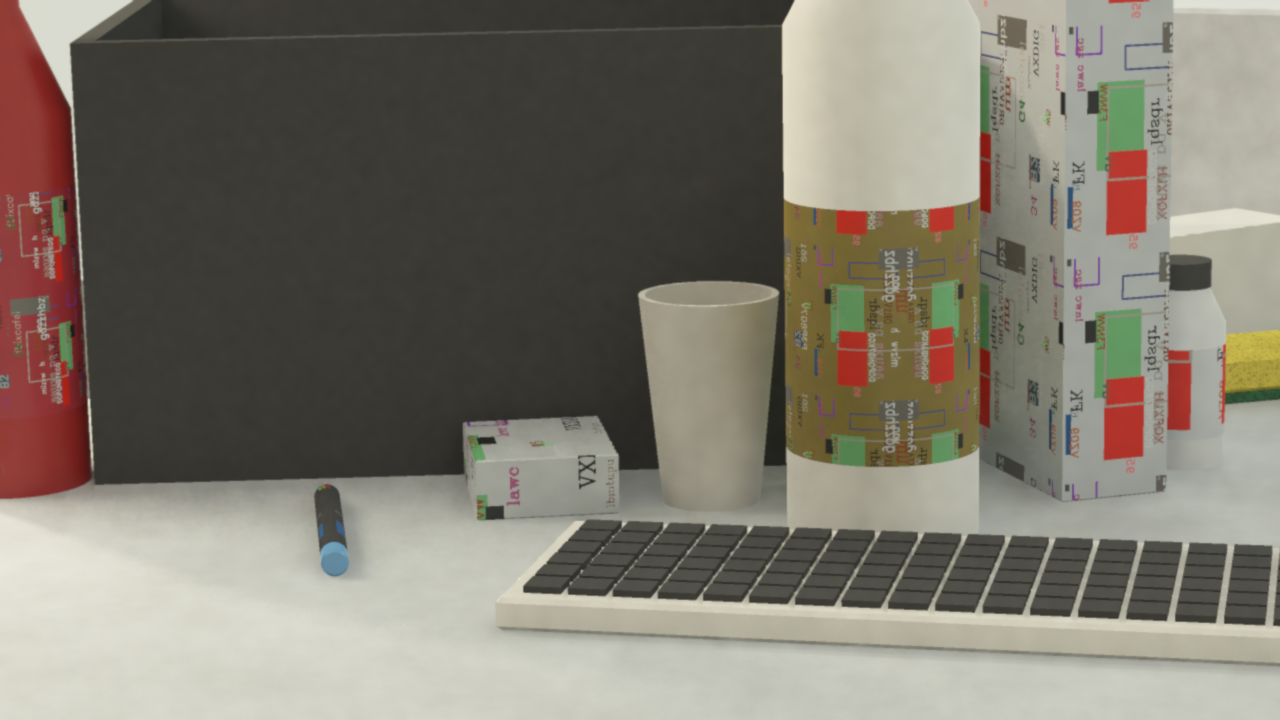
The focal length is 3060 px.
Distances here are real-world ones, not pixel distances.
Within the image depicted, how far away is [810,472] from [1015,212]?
188mm

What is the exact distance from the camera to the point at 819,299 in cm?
135.7

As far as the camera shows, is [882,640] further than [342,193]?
No

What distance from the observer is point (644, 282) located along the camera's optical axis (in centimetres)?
151.6

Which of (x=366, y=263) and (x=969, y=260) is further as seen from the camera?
(x=366, y=263)

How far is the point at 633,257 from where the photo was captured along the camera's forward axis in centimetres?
151.4

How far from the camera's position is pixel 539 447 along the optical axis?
1460mm

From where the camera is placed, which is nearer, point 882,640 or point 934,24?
point 882,640

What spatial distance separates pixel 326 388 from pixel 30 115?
0.196 m

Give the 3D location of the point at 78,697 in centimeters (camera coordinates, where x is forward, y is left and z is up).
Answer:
(118.5, 21.7, -13.1)

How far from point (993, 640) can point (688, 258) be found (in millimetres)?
359

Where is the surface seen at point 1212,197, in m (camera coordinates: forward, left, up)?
(3.181, -0.595, 0.169)

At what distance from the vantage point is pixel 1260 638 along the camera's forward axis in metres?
1.192

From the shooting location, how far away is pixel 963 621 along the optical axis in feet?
3.996

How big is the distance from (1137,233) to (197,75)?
1.503 ft

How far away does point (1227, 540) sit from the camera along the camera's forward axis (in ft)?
4.528

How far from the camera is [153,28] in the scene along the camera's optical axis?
5.667 ft

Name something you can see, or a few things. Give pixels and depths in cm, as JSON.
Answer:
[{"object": "marker", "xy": [331, 530], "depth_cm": 138.0}, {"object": "box", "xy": [540, 468], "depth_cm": 143.9}]
